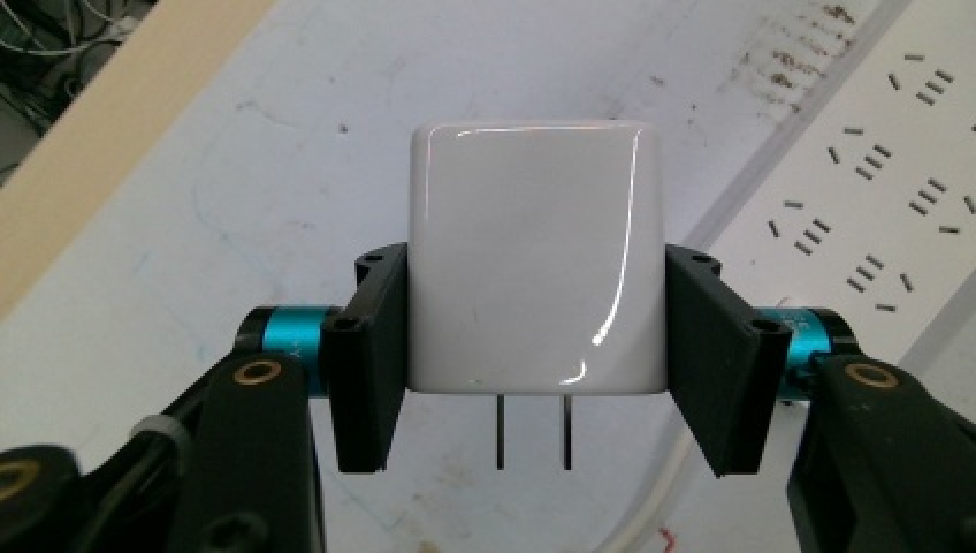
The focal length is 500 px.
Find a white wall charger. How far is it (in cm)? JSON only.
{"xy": [537, 224], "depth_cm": 9.8}
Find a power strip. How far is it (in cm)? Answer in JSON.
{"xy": [848, 236], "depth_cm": 21.2}
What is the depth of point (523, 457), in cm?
24.7
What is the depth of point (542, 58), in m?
0.27
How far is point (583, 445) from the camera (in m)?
0.24
